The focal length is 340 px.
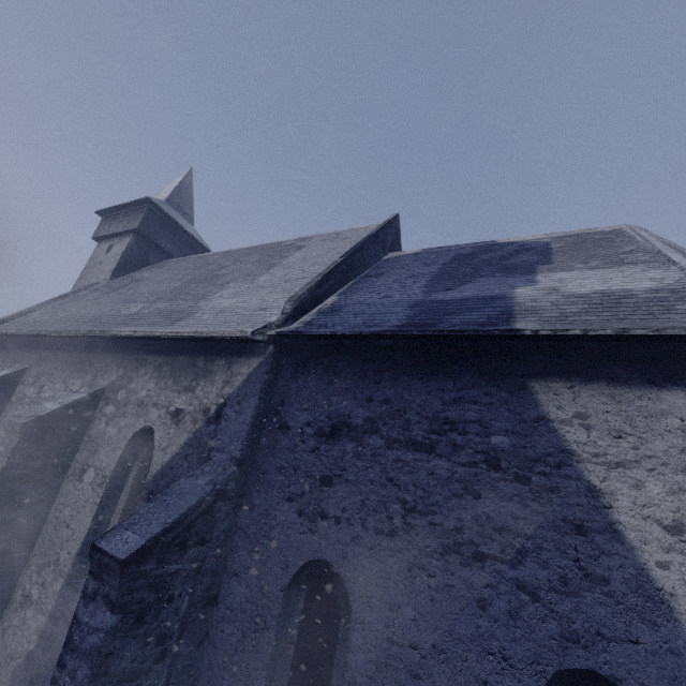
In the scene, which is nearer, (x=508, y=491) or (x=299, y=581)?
(x=508, y=491)

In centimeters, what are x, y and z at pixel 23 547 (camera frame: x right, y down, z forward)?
(-596, 381, 639)

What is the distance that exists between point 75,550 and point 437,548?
627cm

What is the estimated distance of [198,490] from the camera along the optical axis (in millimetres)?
4891

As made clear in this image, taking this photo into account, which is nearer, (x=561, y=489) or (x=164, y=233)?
(x=561, y=489)

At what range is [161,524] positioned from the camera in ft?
14.1

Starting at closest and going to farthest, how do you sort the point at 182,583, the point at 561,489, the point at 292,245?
the point at 561,489, the point at 182,583, the point at 292,245

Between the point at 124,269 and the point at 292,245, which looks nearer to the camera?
the point at 292,245

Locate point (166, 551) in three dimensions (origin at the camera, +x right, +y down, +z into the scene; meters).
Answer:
(-2.21, 2.61, 4.30)

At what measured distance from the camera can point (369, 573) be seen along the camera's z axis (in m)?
4.18

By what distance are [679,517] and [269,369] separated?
5272 mm

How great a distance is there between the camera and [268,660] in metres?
4.29

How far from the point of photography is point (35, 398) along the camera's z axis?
8.84 meters

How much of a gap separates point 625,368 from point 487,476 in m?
1.97

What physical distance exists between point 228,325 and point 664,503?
6.32 meters

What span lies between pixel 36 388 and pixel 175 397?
5493 mm

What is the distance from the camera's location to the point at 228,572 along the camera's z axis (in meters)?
4.99

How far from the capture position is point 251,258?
472 inches

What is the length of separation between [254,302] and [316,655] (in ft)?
19.5

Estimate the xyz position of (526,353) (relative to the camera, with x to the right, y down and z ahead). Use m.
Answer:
(2.35, 0.13, 4.38)

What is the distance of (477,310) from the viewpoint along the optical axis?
5234 millimetres

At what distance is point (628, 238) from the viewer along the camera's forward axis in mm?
7027

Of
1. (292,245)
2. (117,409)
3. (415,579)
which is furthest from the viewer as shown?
(292,245)
